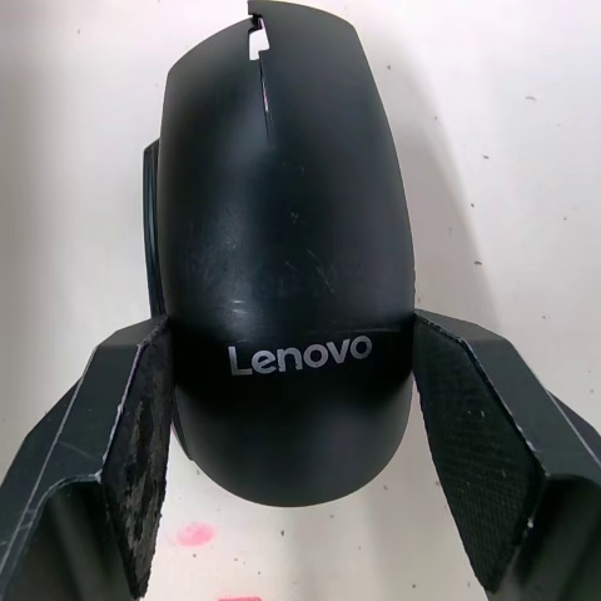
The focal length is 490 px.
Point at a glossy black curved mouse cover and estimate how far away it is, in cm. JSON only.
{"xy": [286, 244], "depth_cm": 8.9}
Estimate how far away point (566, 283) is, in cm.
14.2
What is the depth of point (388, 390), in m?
0.091
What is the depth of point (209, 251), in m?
0.092
